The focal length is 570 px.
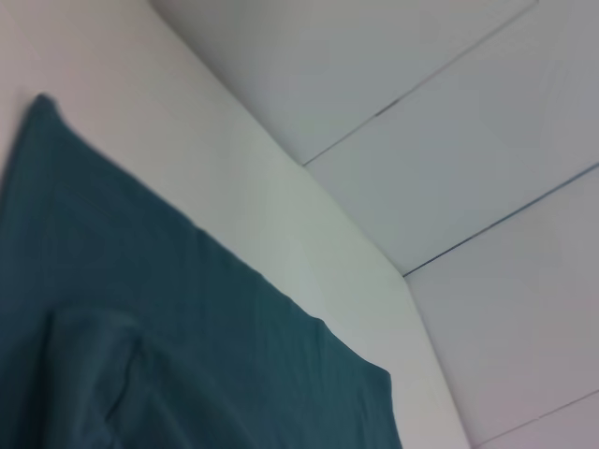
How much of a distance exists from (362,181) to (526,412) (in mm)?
479

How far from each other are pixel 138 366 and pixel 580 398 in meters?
0.804

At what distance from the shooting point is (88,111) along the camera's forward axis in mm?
489

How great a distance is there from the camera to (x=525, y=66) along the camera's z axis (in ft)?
3.062

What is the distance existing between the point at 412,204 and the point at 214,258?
0.653 m

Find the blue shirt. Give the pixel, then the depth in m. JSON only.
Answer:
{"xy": [187, 328], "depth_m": 0.433}

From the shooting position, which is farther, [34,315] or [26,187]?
[26,187]

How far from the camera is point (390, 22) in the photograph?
85.5 centimetres

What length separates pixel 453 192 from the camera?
1096mm

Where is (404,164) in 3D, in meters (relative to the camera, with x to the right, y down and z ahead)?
(0.202, -0.117, 1.037)

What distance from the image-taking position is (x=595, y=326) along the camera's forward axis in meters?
0.956

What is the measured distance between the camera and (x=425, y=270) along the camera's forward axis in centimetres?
121.6

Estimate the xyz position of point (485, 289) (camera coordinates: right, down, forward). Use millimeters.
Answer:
(372, 118, 1113)

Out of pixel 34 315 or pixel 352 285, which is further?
pixel 352 285

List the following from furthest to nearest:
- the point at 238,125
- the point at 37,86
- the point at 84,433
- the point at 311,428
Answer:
the point at 238,125 > the point at 311,428 > the point at 37,86 > the point at 84,433

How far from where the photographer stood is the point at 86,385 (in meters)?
0.316

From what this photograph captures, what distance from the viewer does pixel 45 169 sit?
15.38 inches

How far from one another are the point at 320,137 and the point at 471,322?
461 mm
